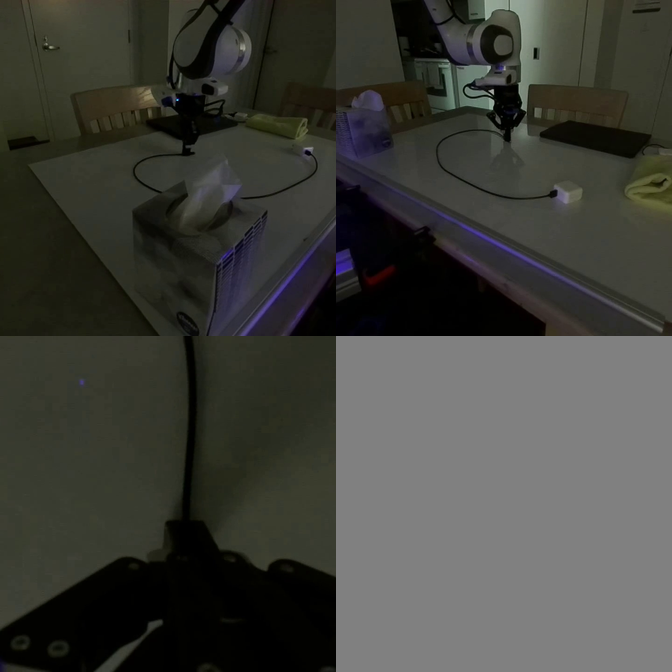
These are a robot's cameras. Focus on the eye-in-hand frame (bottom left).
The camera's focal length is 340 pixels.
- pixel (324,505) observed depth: 18.6 cm
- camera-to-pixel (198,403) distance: 15.9 cm
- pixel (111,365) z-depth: 15.0 cm
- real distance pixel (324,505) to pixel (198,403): 8.5 cm
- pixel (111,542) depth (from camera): 17.7 cm
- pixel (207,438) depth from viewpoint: 16.5 cm
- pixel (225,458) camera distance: 17.0 cm
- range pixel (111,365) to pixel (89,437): 3.3 cm
